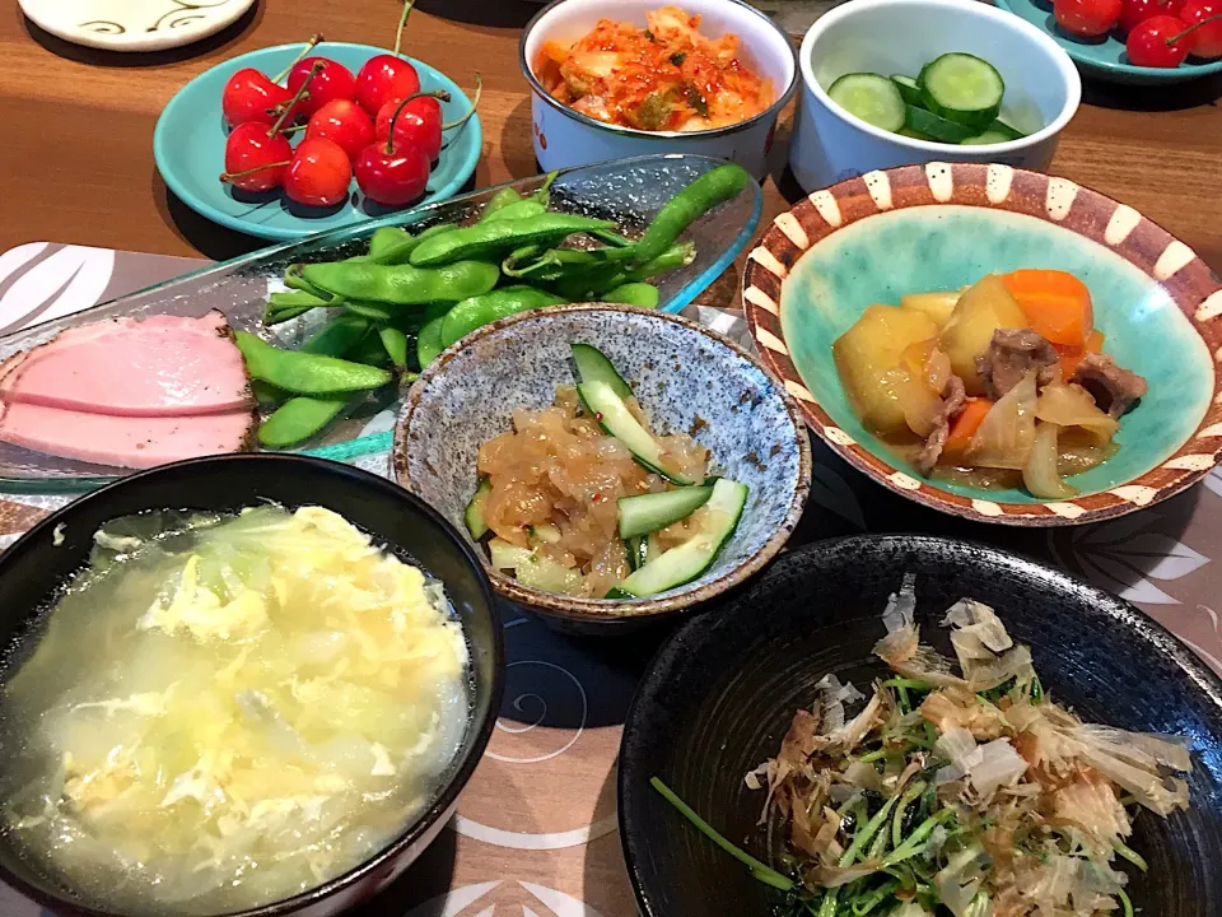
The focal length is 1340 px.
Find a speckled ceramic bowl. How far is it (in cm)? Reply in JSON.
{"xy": [663, 391], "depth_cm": 42.9}
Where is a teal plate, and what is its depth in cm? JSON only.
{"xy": [275, 213], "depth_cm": 52.2}
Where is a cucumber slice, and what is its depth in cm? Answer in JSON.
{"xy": [691, 548], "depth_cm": 38.8}
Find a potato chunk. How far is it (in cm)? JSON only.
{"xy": [880, 362], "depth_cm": 44.1}
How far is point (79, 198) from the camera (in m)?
0.520
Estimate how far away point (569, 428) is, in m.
0.415
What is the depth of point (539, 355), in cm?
42.0
